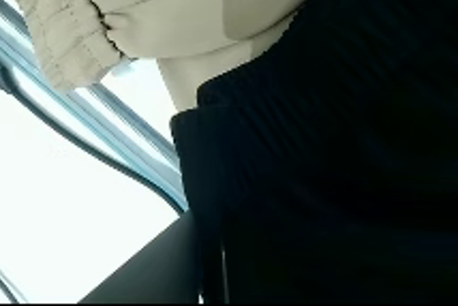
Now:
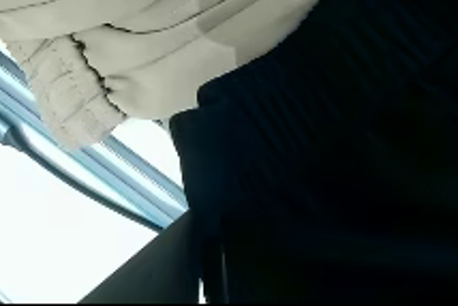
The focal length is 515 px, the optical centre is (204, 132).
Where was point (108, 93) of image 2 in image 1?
[107, 29]
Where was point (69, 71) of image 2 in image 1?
[69, 6]
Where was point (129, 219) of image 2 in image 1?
[115, 169]
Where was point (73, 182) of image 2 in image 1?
[64, 131]
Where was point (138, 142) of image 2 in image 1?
[130, 90]
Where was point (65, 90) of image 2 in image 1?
[63, 26]
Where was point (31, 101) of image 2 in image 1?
[25, 44]
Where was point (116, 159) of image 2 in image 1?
[107, 107]
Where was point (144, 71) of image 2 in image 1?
[145, 7]
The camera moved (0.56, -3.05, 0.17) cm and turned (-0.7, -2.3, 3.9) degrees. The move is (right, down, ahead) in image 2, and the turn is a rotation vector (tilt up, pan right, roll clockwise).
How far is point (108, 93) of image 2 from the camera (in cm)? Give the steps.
Same point in image 1: (107, 29)
Lens distortion: small
Without the rotation = (107, 29) rotated by (0.7, 2.3, -3.9) degrees = (121, 29)
Parallax in y = 29 - 93 = -64 px
Pixels from centre = 29 - 132 = -103 px
Depth = (focal length * move down - pixels from centre * move ahead) / parallax = (515 * (-3.05) - (-103) * 0.17) / (-64) = (-1570.75 - (-17.51)) / (-64) = -1553.24 / (-64) = 24.3 cm
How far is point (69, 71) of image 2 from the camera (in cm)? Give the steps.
Same point in image 1: (69, 6)
Lens distortion: small
Without the rotation = (69, 6) rotated by (0.7, 2.3, -3.9) degrees = (82, 9)
Parallax in y = 9 - 71 = -62 px
Pixels from centre = 9 - 132 = -123 px
Depth = (focal length * move down - pixels from centre * move ahead) / parallax = (515 * (-3.05) - (-123) * 0.17) / (-62) = (-1570.75 - (-20.91)) / (-62) = -1549.84 / (-62) = 25.0 cm
